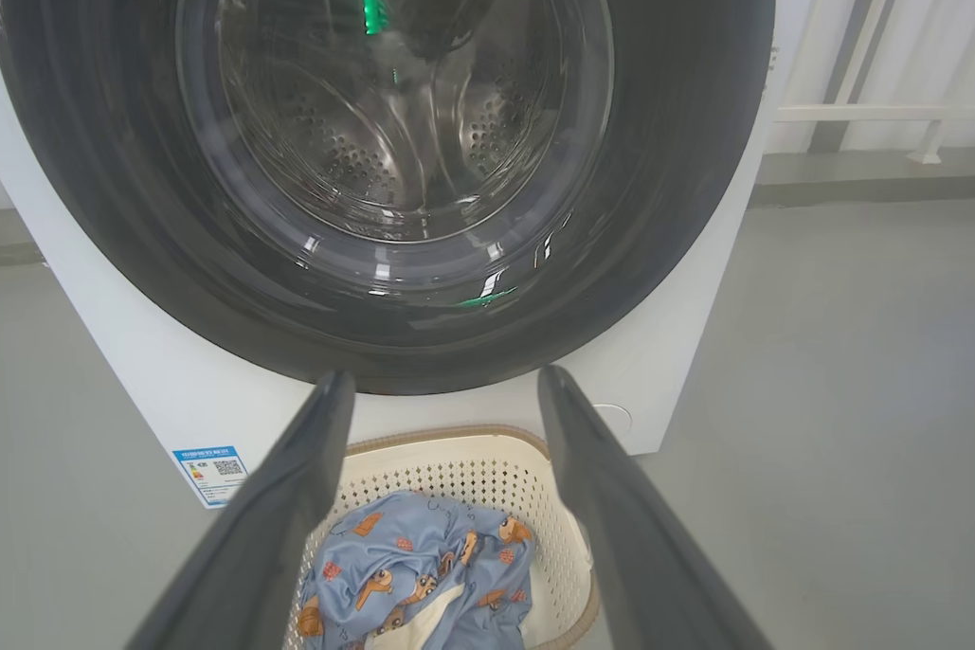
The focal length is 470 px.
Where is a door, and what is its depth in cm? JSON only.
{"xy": [90, 206], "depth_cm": 32.0}
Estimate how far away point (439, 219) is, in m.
0.432
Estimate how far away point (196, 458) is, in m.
0.506
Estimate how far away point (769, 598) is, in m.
0.468
